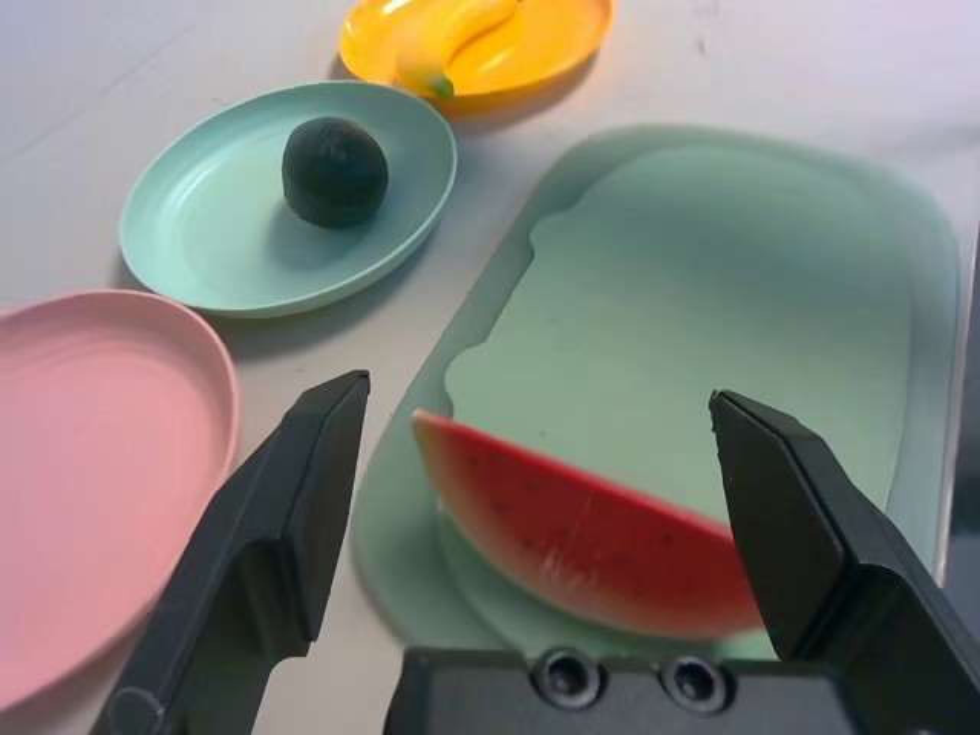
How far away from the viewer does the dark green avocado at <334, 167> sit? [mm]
304 millimetres

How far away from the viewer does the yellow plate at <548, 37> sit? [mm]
426 millimetres

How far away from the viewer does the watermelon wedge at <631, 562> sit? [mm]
170 millimetres

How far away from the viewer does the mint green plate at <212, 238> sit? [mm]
339 millimetres

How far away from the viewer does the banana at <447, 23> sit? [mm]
444 millimetres

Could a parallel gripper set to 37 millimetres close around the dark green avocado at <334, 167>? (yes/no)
no

